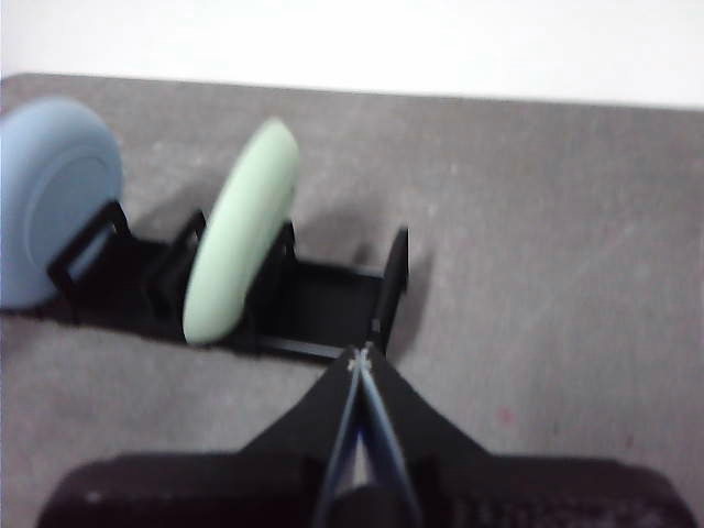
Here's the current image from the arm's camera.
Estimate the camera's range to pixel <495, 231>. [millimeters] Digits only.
551

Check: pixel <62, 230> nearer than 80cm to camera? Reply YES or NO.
YES.

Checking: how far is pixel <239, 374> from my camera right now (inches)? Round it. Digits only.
17

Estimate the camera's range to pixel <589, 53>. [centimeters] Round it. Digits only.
70

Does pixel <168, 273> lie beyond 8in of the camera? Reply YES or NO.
YES.

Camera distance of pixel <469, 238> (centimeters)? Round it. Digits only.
55

